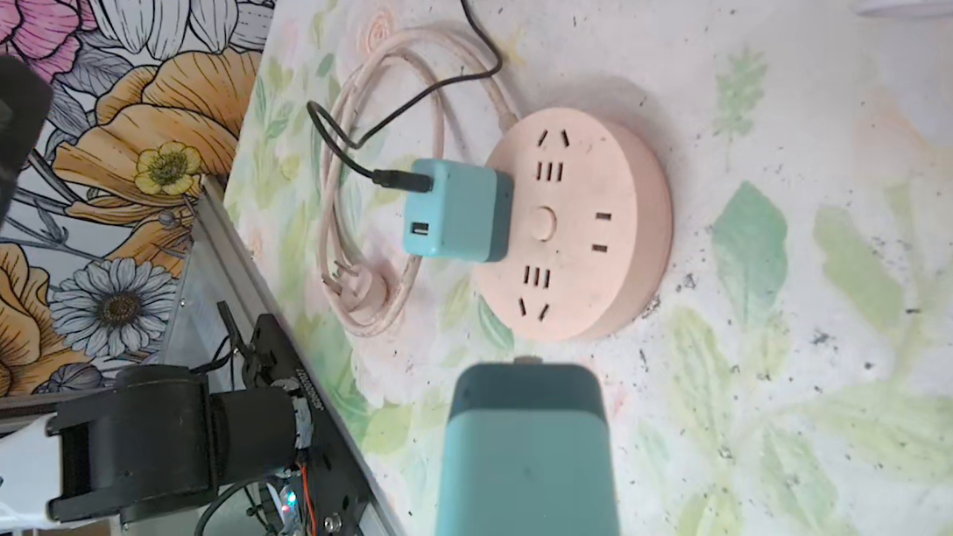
Input: How wide is the round power strip, so I know how far to open the claw? (in centimeters) Number only.
Output: 7.5
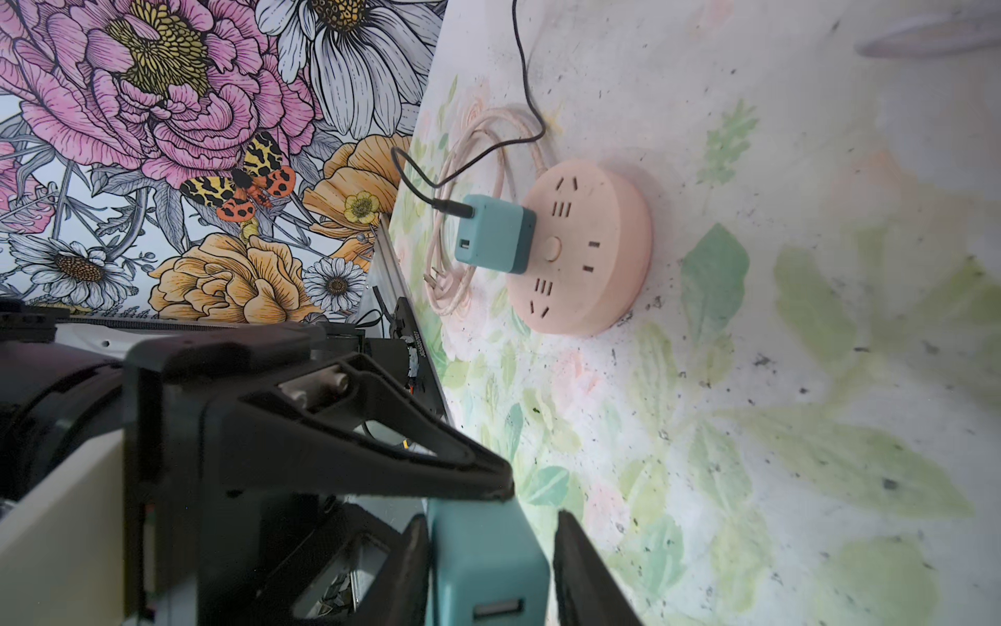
Input: How wide is the teal plug at x=495, y=233, so I know how far to open the claw? (in centimeters) Number only.
Output: 4.9
